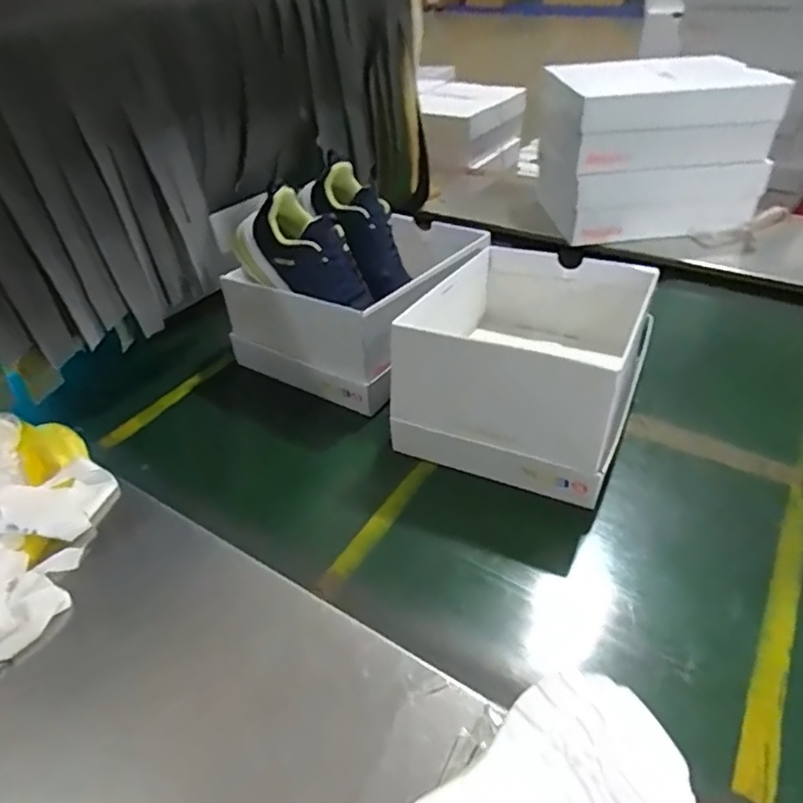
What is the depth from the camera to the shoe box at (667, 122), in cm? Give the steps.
Edge pixels: (541, 121), (788, 105)
Physical span parallel to the image plane ≈ 39.9 cm
Span in the image = √((788 − 541)² + (121 − 105)²) = 248 px
Focal length ≈ 600 px
Distance = focal length × physical span ÷ span in the image = 600 × 39.9 ÷ 248 = 96.5 cm
